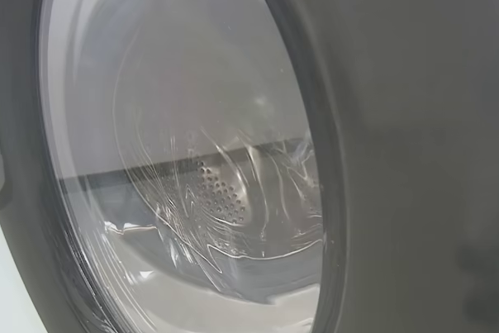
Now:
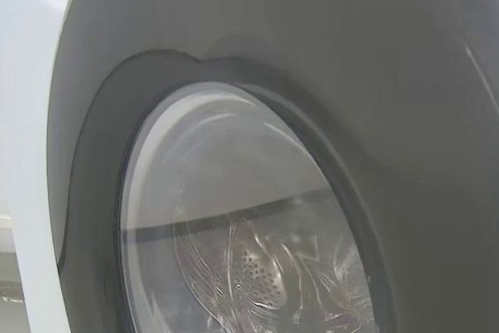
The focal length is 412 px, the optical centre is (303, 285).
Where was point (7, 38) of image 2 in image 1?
out of view
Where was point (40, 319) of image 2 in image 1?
out of view
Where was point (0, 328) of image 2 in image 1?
out of view
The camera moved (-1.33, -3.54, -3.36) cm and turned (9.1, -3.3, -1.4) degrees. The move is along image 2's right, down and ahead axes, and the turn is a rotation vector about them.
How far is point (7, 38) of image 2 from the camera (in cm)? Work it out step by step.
In image 1: out of view, so can't triangulate
Depth: about 34.1 cm
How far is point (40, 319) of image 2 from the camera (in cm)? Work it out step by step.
In image 1: out of view, so can't triangulate
Depth: about 45.2 cm
